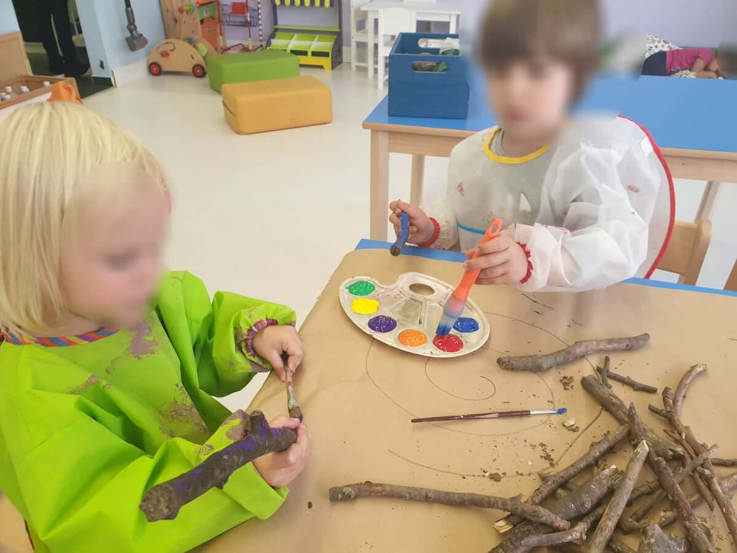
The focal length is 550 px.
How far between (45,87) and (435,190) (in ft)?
5.78

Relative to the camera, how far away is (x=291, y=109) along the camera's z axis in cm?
273

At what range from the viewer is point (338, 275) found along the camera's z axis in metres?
0.73

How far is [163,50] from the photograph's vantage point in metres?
3.54

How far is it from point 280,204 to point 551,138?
5.78ft

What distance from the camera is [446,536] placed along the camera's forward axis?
426mm

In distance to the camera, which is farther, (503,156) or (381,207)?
(381,207)

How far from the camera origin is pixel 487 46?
0.32 metres

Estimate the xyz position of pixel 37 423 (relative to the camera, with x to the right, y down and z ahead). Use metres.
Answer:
(-0.26, 0.11, 0.43)

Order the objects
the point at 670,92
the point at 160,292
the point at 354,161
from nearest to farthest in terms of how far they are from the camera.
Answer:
the point at 160,292 < the point at 670,92 < the point at 354,161

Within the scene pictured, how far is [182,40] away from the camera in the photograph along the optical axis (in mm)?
3605

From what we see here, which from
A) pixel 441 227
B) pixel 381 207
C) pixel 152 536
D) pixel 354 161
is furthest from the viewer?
pixel 354 161

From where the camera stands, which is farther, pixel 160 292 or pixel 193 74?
pixel 193 74

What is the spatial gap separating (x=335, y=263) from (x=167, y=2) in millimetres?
2849

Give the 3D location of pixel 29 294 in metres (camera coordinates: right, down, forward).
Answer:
(-0.25, 0.01, 0.40)

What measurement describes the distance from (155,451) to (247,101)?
231 centimetres

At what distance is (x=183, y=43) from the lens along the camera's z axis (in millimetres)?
3516

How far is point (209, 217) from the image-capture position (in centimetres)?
201

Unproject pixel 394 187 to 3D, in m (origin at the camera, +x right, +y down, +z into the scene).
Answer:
(0.11, -0.37, 2.26)

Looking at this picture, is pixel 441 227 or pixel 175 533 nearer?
pixel 175 533

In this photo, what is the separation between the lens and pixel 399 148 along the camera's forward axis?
3.93 feet

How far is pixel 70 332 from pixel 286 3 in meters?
3.77

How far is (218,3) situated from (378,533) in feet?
13.6
